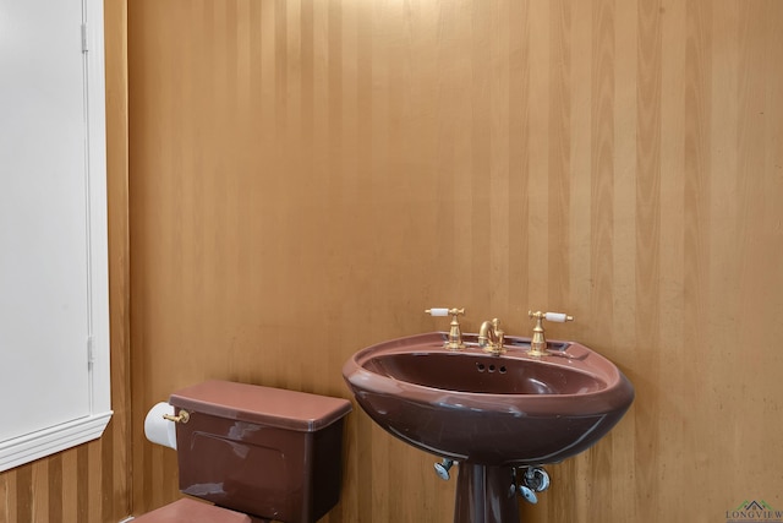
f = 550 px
Of the brown sink rim and the toilet tank lid, which is a longer way from the camera?
toilet tank lid
dist the toilet tank lid @ (262,404) to the brown sink rim @ (494,401) in m? Number only.
0.86
Compute the norm of the vector from the spot at pixel (159,306) to the sink basin @ (489,398). Use m. Number only.
1.52
Which is farther out, the sink basin or the spot at pixel (136,74)?
spot at pixel (136,74)
Work out how far the spot at pixel (518,74) is from the camera's viewpoint. Use m. Number only.
1.55
